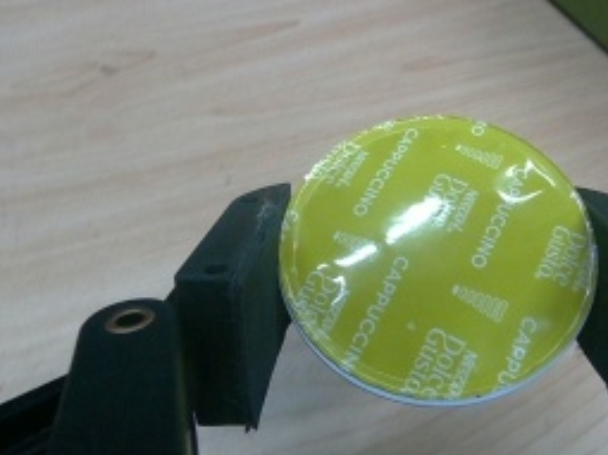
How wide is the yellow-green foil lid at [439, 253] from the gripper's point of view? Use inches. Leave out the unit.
1.9
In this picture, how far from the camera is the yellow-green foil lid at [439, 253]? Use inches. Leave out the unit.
3.0
